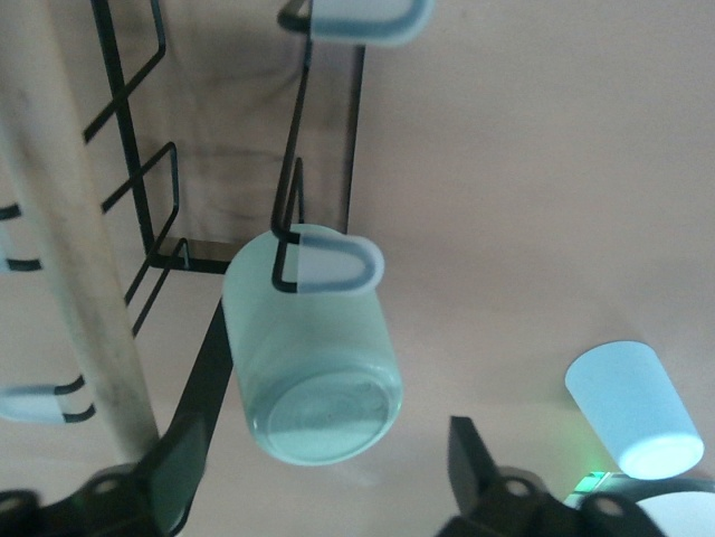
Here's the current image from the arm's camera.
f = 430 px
depth reading for the spot at pixel 282,473:
18 inches.
depth reading for the mint green cup @ 315,352:
6 inches.
depth reading for the wooden rod handle @ 73,247:
3 inches.
